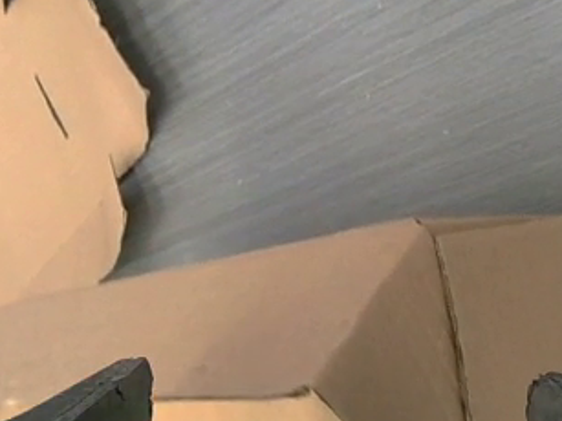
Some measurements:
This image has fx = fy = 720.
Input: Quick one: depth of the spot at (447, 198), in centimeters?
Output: Approximately 39.1 cm.
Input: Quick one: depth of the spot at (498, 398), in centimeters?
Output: Approximately 18.2 cm.
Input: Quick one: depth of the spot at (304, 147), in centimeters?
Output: Approximately 44.6 cm.
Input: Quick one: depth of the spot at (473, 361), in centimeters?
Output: Approximately 17.6 cm.
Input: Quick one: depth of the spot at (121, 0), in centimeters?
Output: Approximately 53.6 cm.
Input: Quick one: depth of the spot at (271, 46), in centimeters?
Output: Approximately 45.9 cm.
